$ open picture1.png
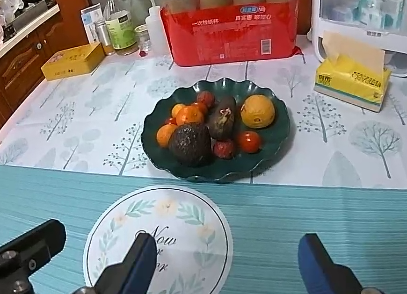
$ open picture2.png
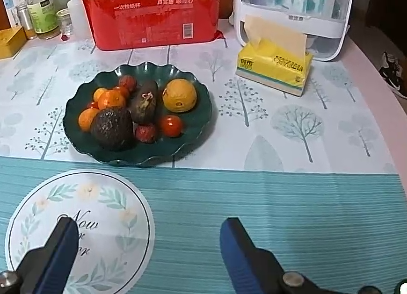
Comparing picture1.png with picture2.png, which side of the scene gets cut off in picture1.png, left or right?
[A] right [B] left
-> A
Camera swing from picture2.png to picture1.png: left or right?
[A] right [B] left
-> B
